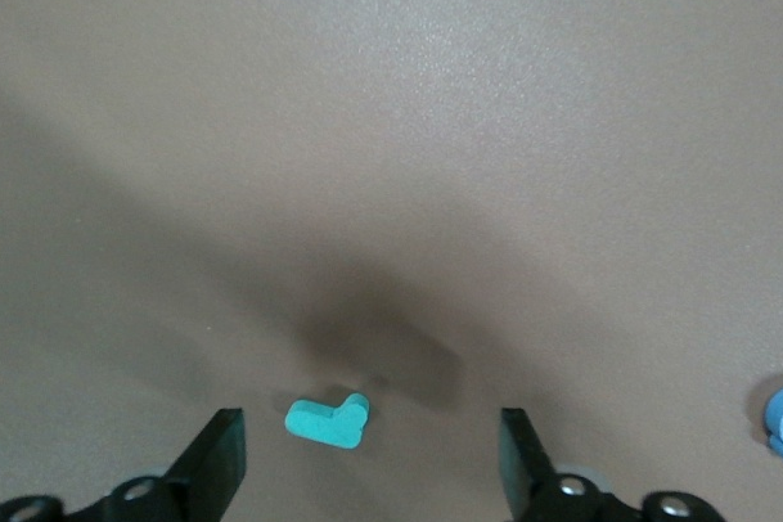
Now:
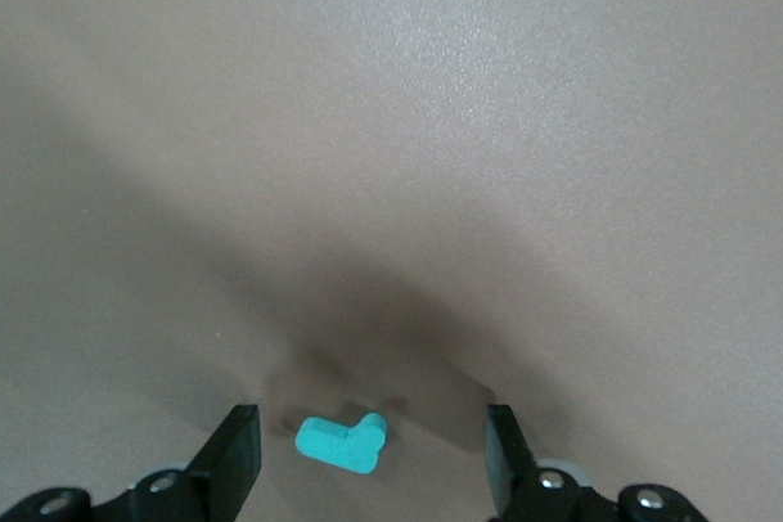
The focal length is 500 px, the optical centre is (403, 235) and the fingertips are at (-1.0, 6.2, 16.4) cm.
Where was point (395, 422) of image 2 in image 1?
[376, 400]
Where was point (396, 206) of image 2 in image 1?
[367, 202]
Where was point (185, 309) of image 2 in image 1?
[176, 306]
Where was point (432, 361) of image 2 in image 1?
[410, 344]
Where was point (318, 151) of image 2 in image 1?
[291, 154]
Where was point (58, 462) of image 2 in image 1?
[68, 456]
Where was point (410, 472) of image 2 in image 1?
[393, 446]
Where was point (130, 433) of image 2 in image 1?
[133, 424]
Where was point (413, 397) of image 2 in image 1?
[393, 378]
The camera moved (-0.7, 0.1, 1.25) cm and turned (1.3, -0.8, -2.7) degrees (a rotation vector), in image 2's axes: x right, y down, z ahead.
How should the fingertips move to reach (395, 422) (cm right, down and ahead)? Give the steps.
Match in image 1: (376, 400)
Lens distortion: small
Corrected for the turn = (376, 400) rotated by (-1.3, 0.8, 2.7) degrees = (375, 411)
Parallax in x = 375 − 395 = -20 px
Pixels from centre = 375 − 403 = -28 px
Depth = (focal length × move right − pixels from centre × move ahead) ÷ parallax = (500 × (-0.7) − (-28) × 1.25) ÷ (-20) = (-350 − (-35)) ÷ (-20) = -315 ÷ (-20) = 15.8 cm
Right of the camera = (x − centre x) × depth ÷ focal length = (395 − 403) × 15.8 ÷ 500 = -0.3 cm
Down from the camera = (y − centre y) × depth ÷ focal length = (422 − 235) × 15.8 ÷ 500 = 5.9 cm
Offset = (right, down, depth) − fingertips = (-0.3, 5.9, 15.8) − (-1.0, 6.2, 16.4) = (0.7, -0.3, -0.6) cm
Between the fingers? yes
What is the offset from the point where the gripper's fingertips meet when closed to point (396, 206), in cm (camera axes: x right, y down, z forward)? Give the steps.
Match in image 1: (367, 202)
Lens distortion: small
Corrected for the turn = (367, 202) rotated by (-1.3, 0.8, 2.7) degrees = (375, 212)
Parallax in x = 375 − 396 = -21 px
Pixels from centre = 375 − 403 = -28 px
Depth = (focal length × move right − pixels from centre × move ahead) ÷ parallax = (500 × (-0.7) − (-28) × 1.25) ÷ (-21) = (-350 − (-35)) ÷ (-21) = -315 ÷ (-21) = 15.0 cm
Right of the camera = (x − centre x) × depth ÷ focal length = (396 − 403) × 15.0 ÷ 500 = -0.2 cm
Down from the camera = (y − centre y) × depth ÷ focal length = (206 − 235) × 15.0 ÷ 500 = -0.9 cm
Offset = (right, down, depth) − fingertips = (-0.2, -0.9, 15.0) − (-1.0, 6.2, 16.4) = (0.8, -7.1, -1.4) cm
Between the fingers? no
